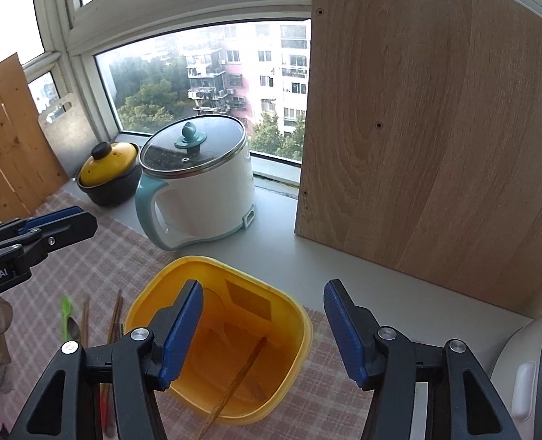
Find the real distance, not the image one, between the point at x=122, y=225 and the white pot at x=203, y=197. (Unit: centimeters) Around 23.4cm, point to point.
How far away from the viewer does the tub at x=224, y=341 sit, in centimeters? I'd estimate 29.8cm.
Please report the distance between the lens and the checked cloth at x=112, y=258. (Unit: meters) I'd estimate 0.390m.
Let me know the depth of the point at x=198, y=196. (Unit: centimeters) The point at x=198, y=196 sits about 33.3cm away.
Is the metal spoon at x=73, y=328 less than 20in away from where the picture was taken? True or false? True.
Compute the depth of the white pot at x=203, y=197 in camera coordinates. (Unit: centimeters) 33.6cm, roughly.
